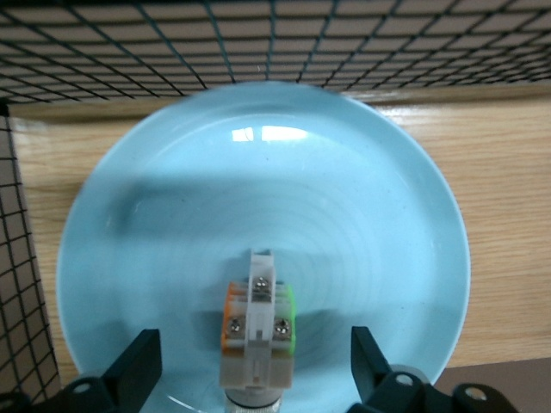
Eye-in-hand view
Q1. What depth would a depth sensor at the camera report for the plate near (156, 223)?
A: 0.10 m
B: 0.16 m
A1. B: 0.16 m

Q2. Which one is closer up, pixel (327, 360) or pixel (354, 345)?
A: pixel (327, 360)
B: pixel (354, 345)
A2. B: pixel (354, 345)

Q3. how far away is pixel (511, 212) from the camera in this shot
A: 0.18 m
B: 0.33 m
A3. A: 0.18 m

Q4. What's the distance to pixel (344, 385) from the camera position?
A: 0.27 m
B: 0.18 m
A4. B: 0.18 m

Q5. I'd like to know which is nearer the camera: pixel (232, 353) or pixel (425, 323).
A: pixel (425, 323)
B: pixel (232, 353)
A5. B: pixel (232, 353)

